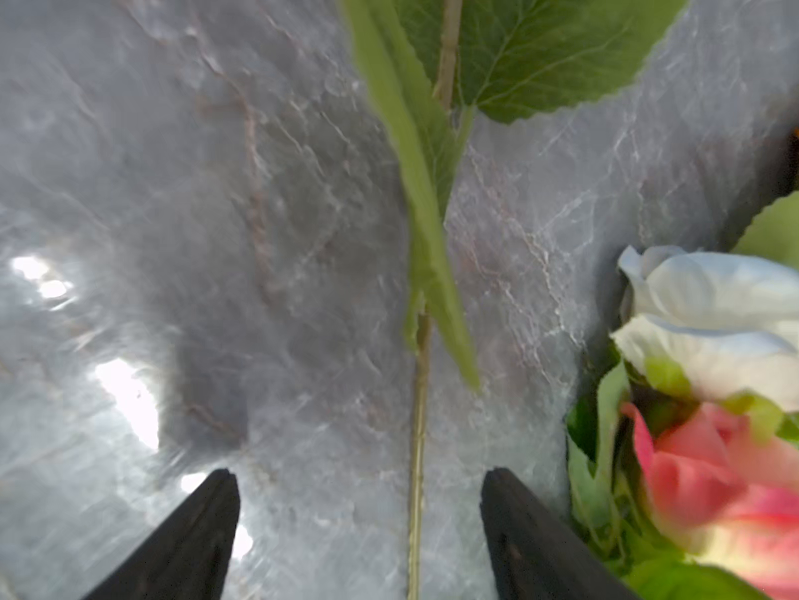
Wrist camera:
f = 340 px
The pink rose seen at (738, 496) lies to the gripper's right.
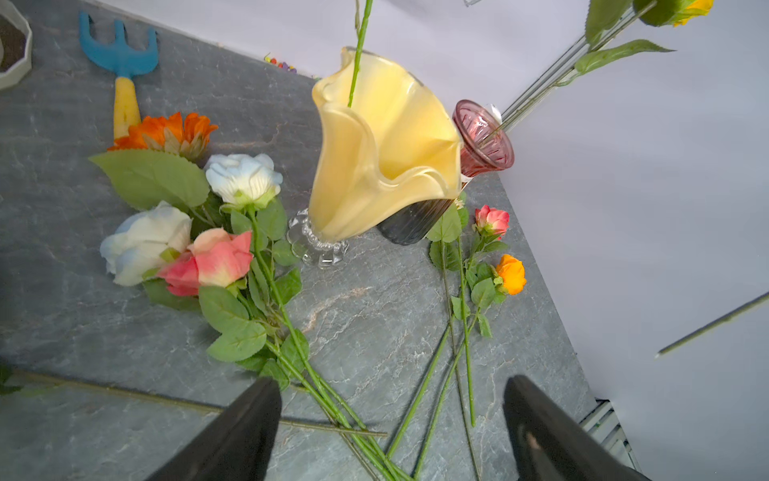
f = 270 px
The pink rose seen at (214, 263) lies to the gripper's left.
